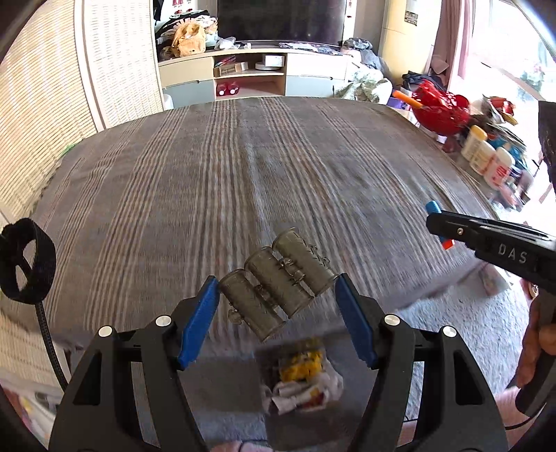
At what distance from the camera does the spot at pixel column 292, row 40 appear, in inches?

50.9

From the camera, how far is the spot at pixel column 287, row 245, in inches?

4.6

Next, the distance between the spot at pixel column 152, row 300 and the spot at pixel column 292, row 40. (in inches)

77.5

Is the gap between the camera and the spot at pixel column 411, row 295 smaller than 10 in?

yes

